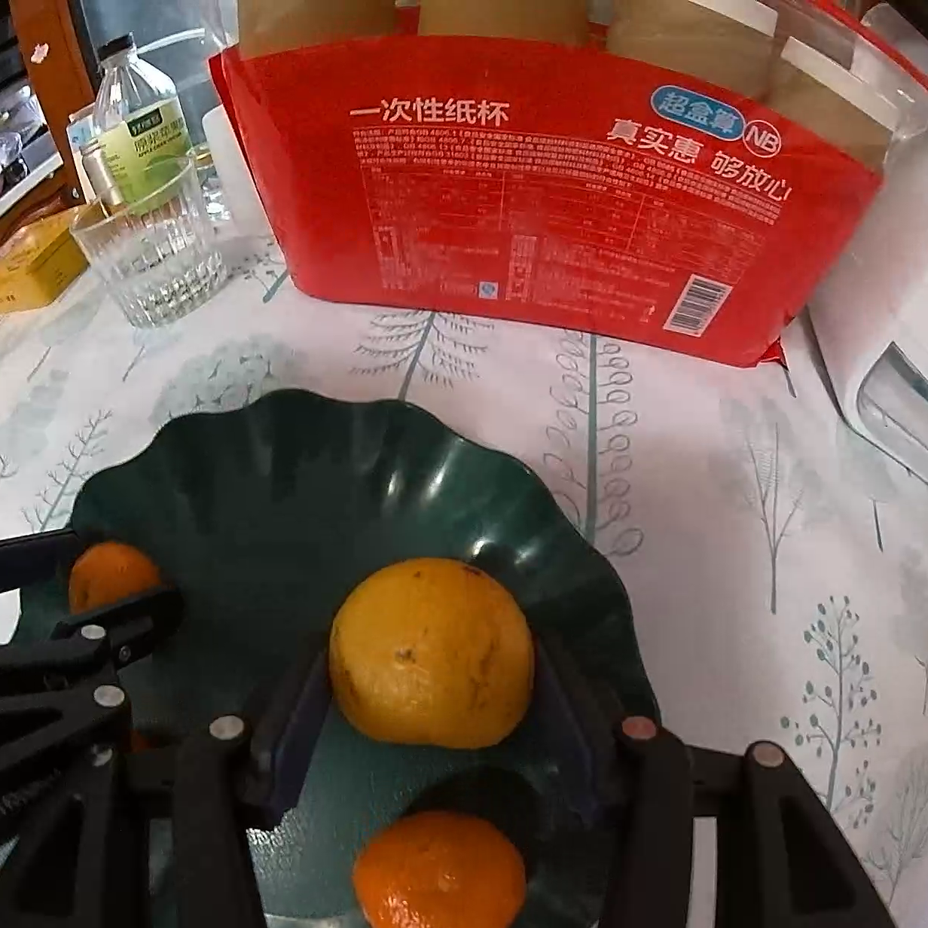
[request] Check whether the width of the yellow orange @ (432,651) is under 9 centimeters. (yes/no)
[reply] yes
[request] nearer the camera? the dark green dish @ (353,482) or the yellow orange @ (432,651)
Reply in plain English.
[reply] The nearer to the camera, of the dark green dish @ (353,482) and the yellow orange @ (432,651), is the yellow orange.
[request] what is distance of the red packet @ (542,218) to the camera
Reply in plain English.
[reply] From where the picture was taken, the red packet @ (542,218) is about 15.2 centimeters away.
